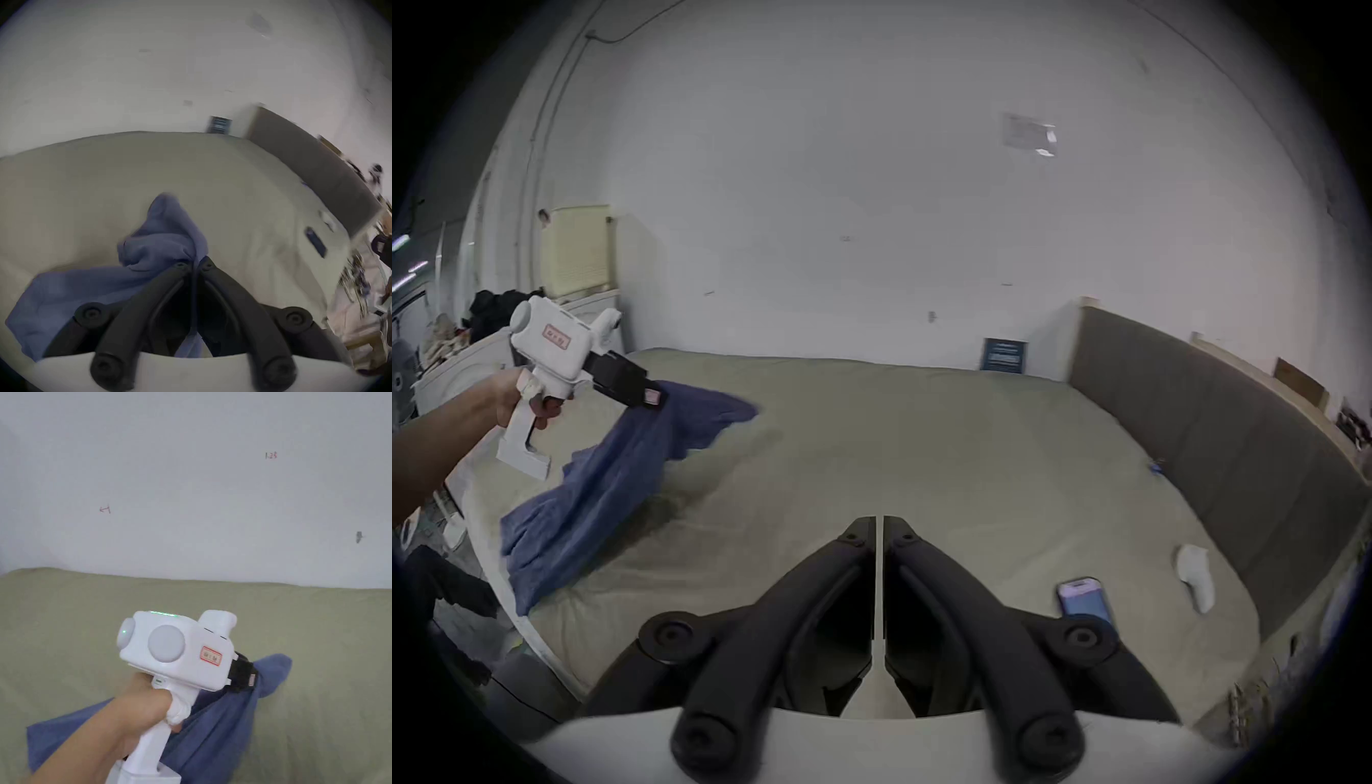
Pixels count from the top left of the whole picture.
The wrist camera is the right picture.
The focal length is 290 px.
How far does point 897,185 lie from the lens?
2.919 ft

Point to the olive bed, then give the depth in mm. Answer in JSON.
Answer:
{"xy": [923, 449], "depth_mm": 591}

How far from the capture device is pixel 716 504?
0.410 meters

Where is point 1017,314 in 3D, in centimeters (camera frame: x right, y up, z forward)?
(52.9, 31.0, 103.4)

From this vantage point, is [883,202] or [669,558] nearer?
[669,558]

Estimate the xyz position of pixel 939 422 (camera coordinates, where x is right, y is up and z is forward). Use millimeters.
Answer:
(140, -74, 698)

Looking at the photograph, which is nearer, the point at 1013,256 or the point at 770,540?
the point at 770,540

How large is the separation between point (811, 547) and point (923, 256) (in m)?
0.991

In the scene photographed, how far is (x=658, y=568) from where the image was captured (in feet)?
0.907

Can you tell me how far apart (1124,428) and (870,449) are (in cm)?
69.1

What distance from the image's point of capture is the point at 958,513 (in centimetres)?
43.4

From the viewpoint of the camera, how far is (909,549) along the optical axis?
0.082 metres

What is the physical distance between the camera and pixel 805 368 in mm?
1019

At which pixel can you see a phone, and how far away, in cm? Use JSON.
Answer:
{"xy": [1085, 597], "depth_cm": 26.7}

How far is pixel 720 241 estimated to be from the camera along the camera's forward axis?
1.027 metres

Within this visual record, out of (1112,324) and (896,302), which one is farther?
(896,302)

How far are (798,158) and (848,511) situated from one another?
1.219 metres

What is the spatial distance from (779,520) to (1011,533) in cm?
36.1

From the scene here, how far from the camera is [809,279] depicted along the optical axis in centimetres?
106.8
